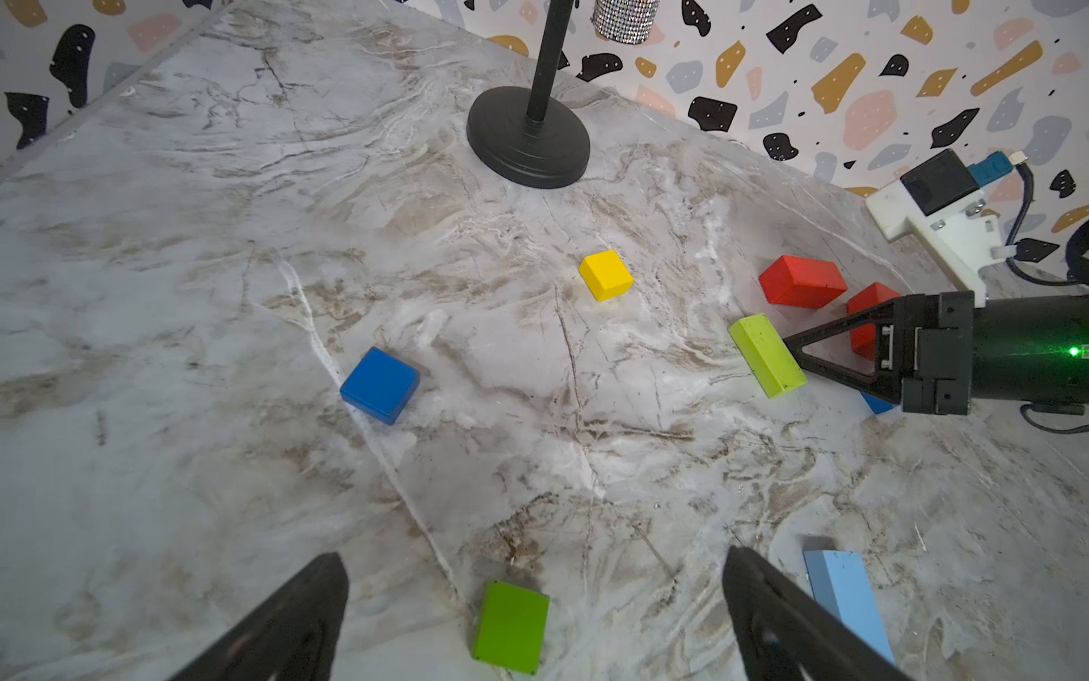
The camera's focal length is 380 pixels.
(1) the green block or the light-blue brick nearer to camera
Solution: the green block
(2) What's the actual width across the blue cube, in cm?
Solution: about 3.4 centimeters
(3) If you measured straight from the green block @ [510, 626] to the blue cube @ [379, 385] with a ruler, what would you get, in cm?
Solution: about 12.8 centimeters
